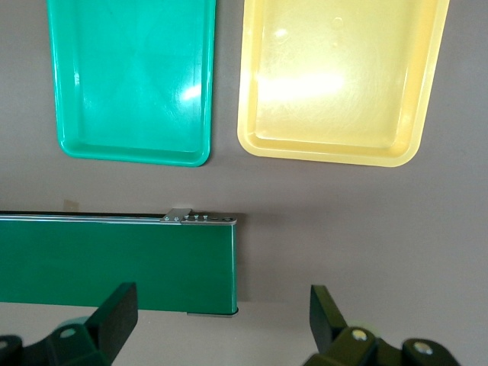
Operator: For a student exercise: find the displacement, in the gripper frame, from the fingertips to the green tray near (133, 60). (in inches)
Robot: left: 6.5 inches / up: 8.6 inches / forward: 12.8 inches
